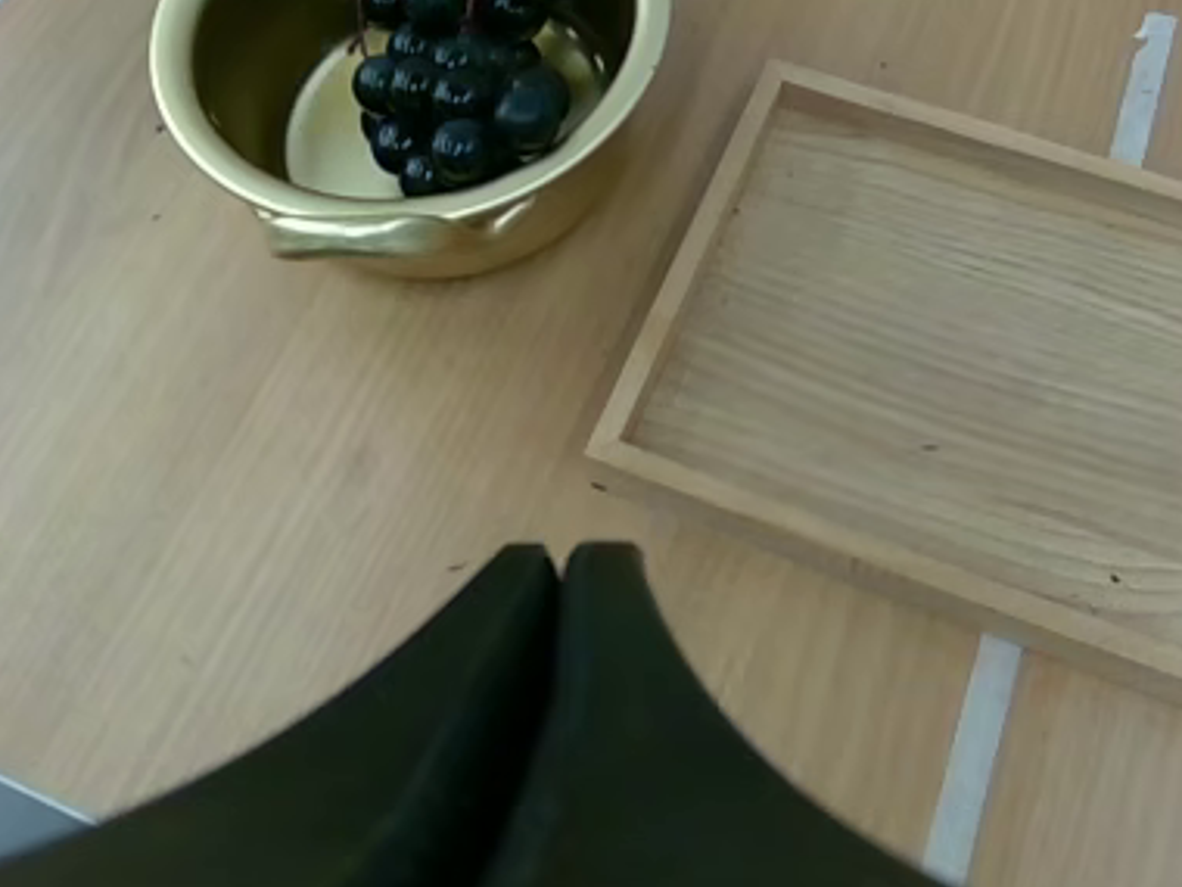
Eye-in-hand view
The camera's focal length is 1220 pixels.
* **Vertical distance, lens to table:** 36.3 cm
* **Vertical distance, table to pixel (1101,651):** 2.0 cm
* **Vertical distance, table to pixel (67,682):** 0.0 cm
